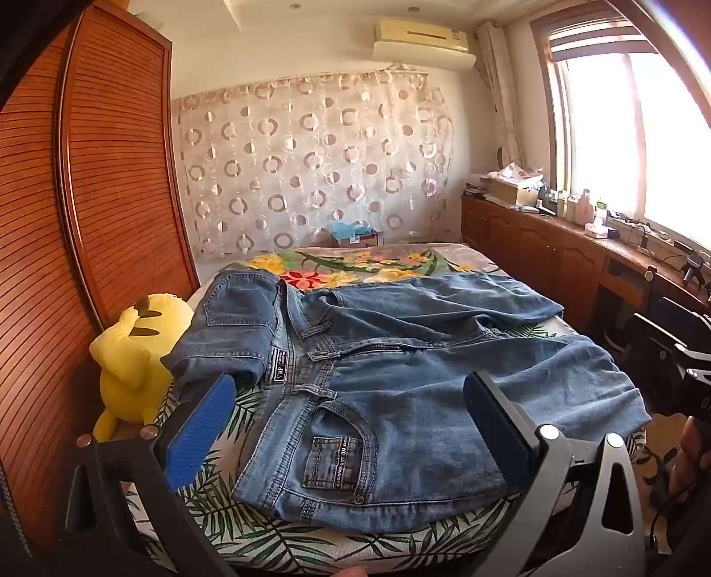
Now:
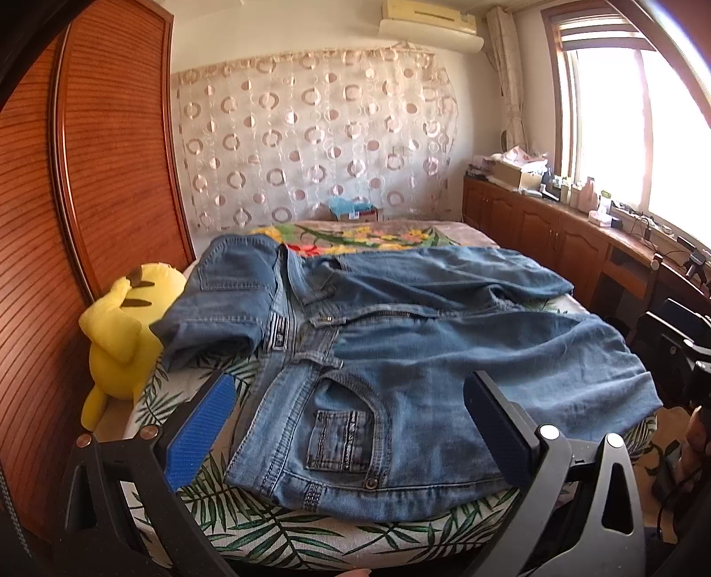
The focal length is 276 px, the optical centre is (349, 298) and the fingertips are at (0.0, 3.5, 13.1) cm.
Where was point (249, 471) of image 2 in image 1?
[253, 489]
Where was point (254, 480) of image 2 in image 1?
[257, 496]
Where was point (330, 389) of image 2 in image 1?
[325, 417]
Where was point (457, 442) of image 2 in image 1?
[435, 464]
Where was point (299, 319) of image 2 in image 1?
[298, 353]
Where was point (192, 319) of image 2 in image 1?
[200, 355]
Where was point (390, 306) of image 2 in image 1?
[382, 340]
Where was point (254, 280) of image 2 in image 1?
[256, 317]
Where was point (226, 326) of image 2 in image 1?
[231, 362]
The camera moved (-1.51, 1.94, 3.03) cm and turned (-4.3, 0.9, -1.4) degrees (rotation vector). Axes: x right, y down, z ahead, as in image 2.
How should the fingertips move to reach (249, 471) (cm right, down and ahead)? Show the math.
Match in image 1: (253, 489)
Lens distortion: too large to triangulate
Depth by eye ≈ 16.7 cm
Right of the camera ≈ -7.5 cm
Down from the camera ≈ 13.0 cm
Offset = (right, down, depth) − fingertips = (-7.5, 13.0, 16.7) − (0.0, 3.5, 13.1) = (-7.5, 9.5, 3.6) cm
Between the fingers? no
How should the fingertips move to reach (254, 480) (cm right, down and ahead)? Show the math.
Match in image 1: (257, 496)
Lens distortion: too large to triangulate
Depth by eye ≈ 16.2 cm
Right of the camera ≈ -7.0 cm
Down from the camera ≈ 13.4 cm
Offset = (right, down, depth) − fingertips = (-7.0, 13.4, 16.2) − (0.0, 3.5, 13.1) = (-7.0, 9.9, 3.1) cm
Between the fingers? no
